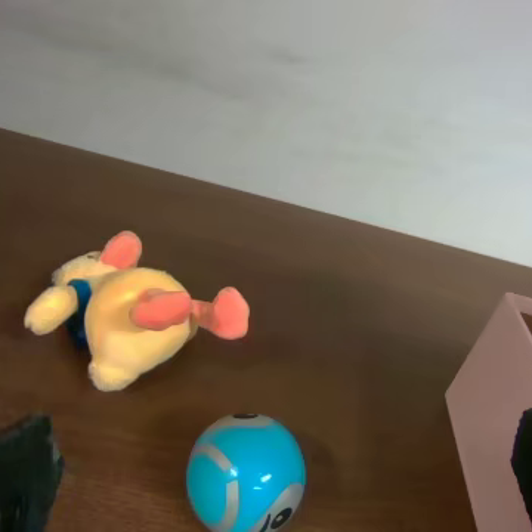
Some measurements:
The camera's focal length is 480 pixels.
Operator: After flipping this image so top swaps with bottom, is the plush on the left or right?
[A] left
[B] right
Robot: A
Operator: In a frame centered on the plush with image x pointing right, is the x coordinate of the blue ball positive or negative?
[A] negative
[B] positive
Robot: B
